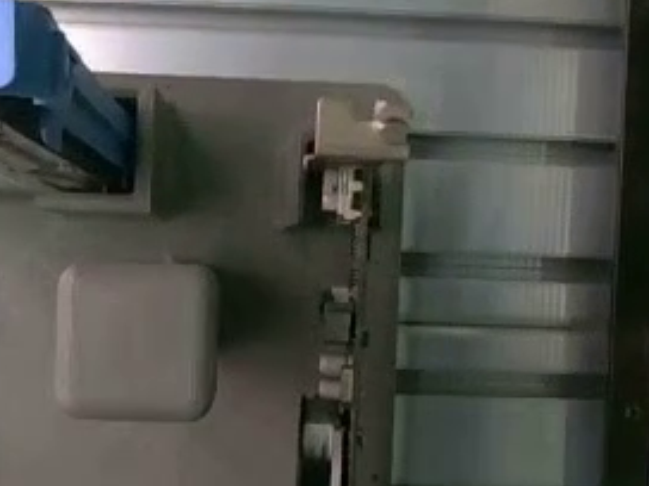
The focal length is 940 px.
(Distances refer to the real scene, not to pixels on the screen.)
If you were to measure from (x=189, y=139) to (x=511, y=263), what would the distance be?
11.6 cm

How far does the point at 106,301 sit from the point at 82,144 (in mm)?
63

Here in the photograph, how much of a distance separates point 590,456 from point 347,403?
0.124 metres

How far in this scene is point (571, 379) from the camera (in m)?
0.322

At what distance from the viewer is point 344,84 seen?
31.5 centimetres

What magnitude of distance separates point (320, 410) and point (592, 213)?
13.4 centimetres

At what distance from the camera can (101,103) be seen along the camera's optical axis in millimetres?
233

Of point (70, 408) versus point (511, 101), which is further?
point (511, 101)

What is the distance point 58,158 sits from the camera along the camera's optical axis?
0.669ft

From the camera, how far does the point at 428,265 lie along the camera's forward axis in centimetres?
32.1

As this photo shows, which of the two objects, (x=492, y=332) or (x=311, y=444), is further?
(x=492, y=332)

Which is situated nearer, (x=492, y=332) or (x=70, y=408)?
(x=70, y=408)

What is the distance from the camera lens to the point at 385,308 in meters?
0.312

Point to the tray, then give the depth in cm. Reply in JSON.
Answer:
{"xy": [232, 225], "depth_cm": 31.1}

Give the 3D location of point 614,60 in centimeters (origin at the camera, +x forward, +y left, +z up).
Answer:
(32.6, -9.8, 6.2)

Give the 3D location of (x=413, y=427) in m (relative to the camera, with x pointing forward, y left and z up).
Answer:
(0.320, -0.030, -0.063)

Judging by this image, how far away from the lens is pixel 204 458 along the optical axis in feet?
1.014

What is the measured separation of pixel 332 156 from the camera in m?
0.194
